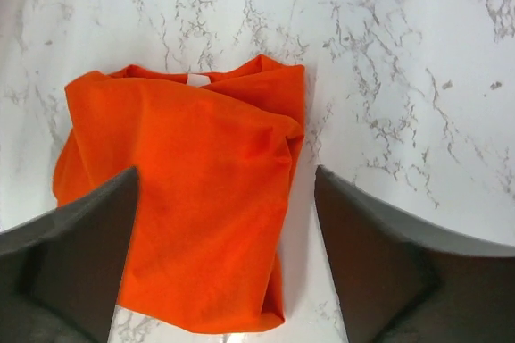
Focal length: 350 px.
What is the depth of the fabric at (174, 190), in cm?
28.9
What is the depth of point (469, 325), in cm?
5.7
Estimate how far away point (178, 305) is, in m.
0.254
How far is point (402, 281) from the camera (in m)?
0.073
